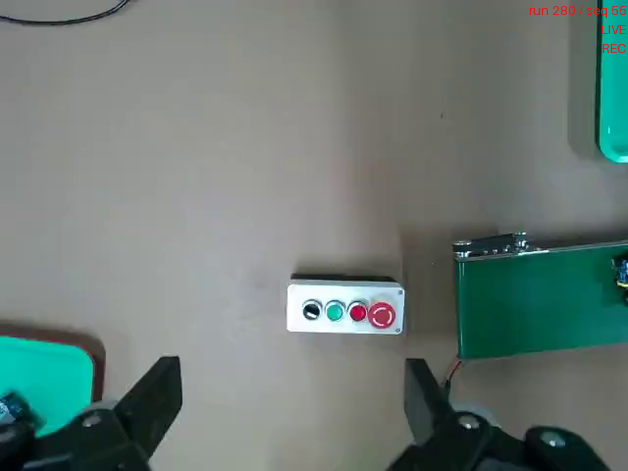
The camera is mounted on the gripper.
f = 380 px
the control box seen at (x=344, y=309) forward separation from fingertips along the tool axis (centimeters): 38
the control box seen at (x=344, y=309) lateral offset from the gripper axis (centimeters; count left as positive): -4
